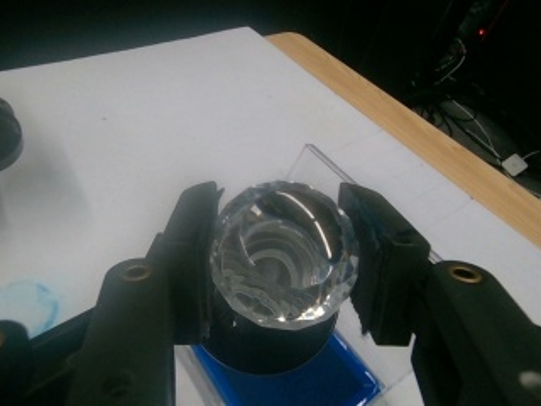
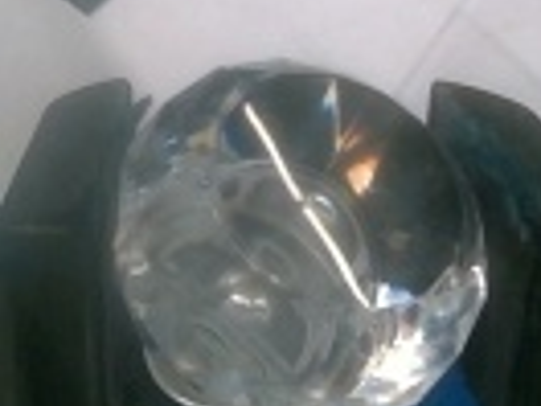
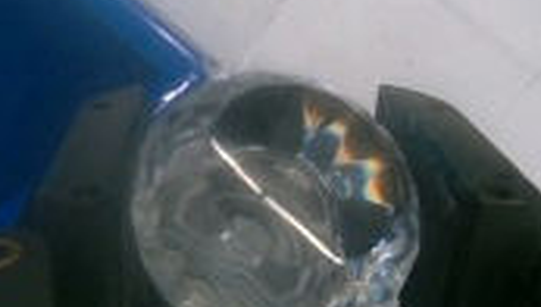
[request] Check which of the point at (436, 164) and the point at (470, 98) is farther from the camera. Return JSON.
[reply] {"estimate": "point at (470, 98)"}
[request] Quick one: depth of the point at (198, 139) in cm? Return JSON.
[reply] {"estimate_cm": 8.7}
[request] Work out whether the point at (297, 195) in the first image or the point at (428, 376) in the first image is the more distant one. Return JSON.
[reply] {"estimate": "point at (297, 195) in the first image"}
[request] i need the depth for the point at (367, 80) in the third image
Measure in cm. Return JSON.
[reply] {"estimate_cm": 17.4}
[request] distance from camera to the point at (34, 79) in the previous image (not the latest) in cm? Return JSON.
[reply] {"estimate_cm": 31.1}
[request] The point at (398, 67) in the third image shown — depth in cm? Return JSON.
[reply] {"estimate_cm": 17.8}
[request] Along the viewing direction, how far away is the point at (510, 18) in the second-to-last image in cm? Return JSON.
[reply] {"estimate_cm": 28.2}
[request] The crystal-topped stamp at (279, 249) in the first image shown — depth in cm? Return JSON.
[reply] {"estimate_cm": 8.9}
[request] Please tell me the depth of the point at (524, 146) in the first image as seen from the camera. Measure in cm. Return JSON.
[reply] {"estimate_cm": 163.0}
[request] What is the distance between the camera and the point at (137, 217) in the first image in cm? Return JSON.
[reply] {"estimate_cm": 29.3}
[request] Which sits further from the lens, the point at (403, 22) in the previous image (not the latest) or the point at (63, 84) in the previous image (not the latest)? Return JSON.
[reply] {"estimate": "point at (403, 22) in the previous image (not the latest)"}
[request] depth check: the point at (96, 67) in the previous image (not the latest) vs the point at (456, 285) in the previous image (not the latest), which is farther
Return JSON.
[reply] {"estimate": "point at (96, 67) in the previous image (not the latest)"}
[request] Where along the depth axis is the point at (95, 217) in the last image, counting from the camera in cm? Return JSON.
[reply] {"estimate_cm": 7.4}
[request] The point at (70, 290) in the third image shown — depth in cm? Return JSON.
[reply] {"estimate_cm": 7.6}
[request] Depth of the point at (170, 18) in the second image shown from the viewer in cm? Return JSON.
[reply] {"estimate_cm": 34.3}
